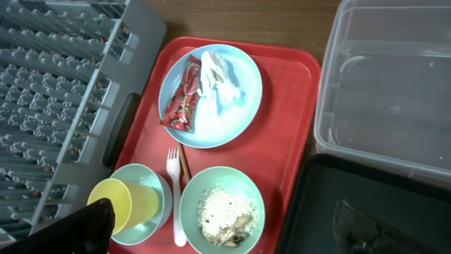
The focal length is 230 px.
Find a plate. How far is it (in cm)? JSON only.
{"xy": [216, 127], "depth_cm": 37.9}
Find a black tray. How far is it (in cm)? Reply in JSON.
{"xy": [407, 203], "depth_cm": 27.8}
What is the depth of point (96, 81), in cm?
36.4
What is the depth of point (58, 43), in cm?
50.1
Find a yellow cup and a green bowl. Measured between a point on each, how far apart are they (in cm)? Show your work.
Yellow cup: at (134, 197), depth ≈ 30.7 cm
Green bowl: at (235, 182), depth ≈ 33.5 cm
Difference in the image plane ≈ 13.9 cm
Depth difference = 33.5 - 30.7 = 2.8 cm
Distance = √(difference in the image plane² + depth difference²) = √(13.9² + 2.8²) = 14.2 cm
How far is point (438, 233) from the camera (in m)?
0.262
